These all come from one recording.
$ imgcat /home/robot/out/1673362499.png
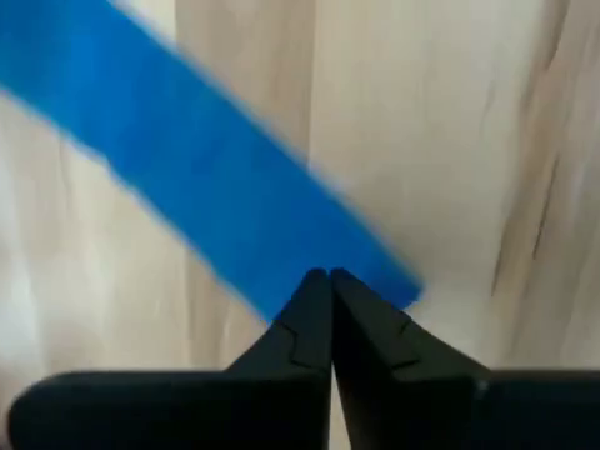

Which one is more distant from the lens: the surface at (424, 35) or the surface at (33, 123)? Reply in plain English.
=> Farther: the surface at (33, 123)
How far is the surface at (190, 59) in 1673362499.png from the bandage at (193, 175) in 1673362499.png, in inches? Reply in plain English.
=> Around 1.5 inches.
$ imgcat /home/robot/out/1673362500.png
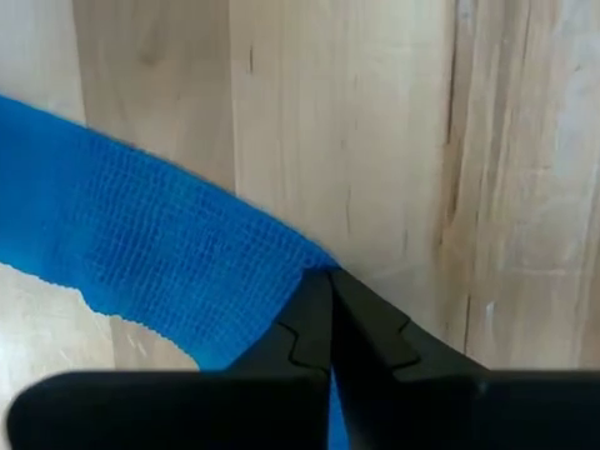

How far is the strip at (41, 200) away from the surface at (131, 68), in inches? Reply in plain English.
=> approx 1.7 inches
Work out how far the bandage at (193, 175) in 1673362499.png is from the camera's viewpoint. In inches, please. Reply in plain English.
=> It's about 5.4 inches away.
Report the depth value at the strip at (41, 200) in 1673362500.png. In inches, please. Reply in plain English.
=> It's roughly 4.1 inches from the lens.
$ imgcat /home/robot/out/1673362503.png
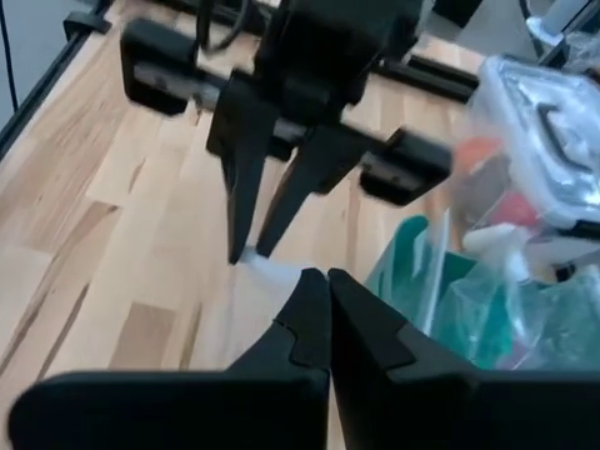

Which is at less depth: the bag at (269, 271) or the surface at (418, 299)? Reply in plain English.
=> The surface at (418, 299) is nearer the lens.
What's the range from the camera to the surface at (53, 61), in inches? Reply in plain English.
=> The camera is 20.9 inches from the surface at (53, 61).
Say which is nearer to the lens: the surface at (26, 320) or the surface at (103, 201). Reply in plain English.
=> Should be the surface at (26, 320).
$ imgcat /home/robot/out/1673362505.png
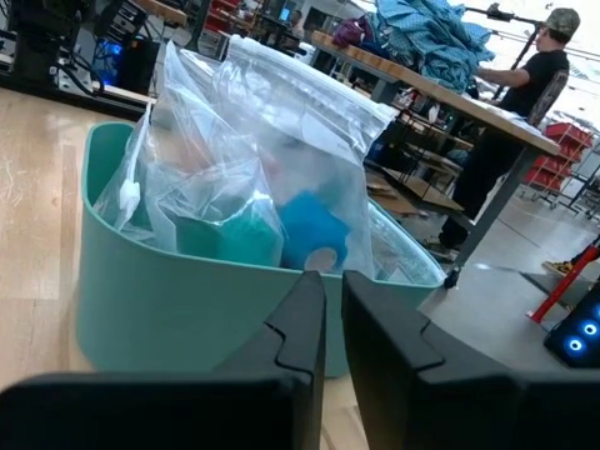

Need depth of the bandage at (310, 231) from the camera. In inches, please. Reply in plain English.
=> Estimated at 12.3 inches.
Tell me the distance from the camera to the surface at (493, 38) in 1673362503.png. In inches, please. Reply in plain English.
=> Roughly 100.0 inches.
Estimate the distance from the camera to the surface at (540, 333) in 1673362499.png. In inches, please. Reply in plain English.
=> Looks like 4.6 inches.
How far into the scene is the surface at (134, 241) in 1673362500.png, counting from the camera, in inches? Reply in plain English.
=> 4.1 inches from the camera.
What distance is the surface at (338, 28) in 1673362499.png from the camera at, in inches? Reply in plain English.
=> Roughly 4.2 inches.
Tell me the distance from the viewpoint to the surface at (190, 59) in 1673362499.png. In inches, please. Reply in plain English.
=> Its depth is about 5.0 inches.
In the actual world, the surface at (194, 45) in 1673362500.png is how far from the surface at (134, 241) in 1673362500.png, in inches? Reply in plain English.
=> My estimate is 2.0 inches.
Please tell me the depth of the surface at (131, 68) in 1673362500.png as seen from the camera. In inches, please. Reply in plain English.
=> Roughly 3.7 inches.
